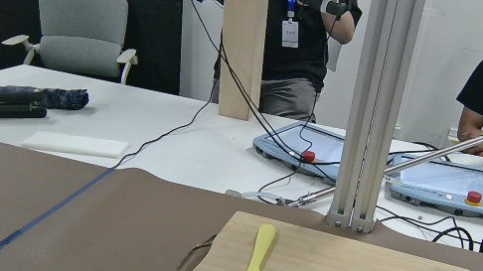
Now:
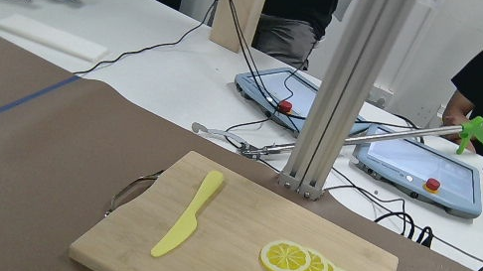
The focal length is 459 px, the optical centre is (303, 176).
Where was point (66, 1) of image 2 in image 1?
[79, 111]
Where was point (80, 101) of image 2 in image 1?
[119, 190]
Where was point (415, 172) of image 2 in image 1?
[453, 189]
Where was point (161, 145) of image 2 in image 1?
[206, 213]
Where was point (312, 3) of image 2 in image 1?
[305, 60]
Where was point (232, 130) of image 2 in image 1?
[264, 190]
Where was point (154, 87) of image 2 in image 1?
[180, 167]
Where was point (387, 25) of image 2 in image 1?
[402, 43]
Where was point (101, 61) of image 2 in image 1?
[125, 154]
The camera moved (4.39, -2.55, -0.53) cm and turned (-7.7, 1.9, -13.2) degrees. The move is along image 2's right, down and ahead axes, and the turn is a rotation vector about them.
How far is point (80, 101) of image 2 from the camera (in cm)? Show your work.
In image 1: (119, 190)
Lens distortion: small
Without the rotation = (119, 190) rotated by (7.7, -1.9, 13.2) degrees = (108, 83)
Shift in x = 108 - 80 = 28 px
Pixels from centre = 108 - 303 = -195 px
Depth = (focal length · move right - pixels from centre · move ahead) / shift = (459 · 4.39 - (-195) · (-0.53)) / 28 = (2015.01 - 103.35) / 28 = 1911.66 / 28 = 68.3 cm
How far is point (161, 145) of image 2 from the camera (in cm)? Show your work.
In image 1: (206, 213)
Lens distortion: small
Without the rotation = (206, 213) rotated by (7.7, -1.9, 13.2) degrees = (191, 127)
Shift in x = 191 - 161 = 30 px
Pixels from centre = 191 - 303 = -112 px
Depth = (focal length · move right - pixels from centre · move ahead) / shift = (459 · 4.39 - (-112) · (-0.53)) / 30 = (2015.01 - 59.36) / 30 = 1955.65 / 30 = 65.2 cm
